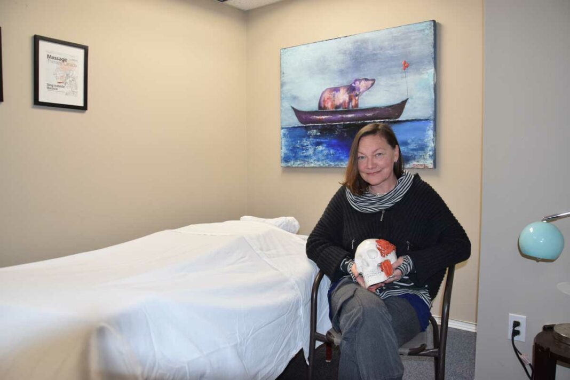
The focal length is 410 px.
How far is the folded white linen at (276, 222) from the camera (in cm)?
262.7
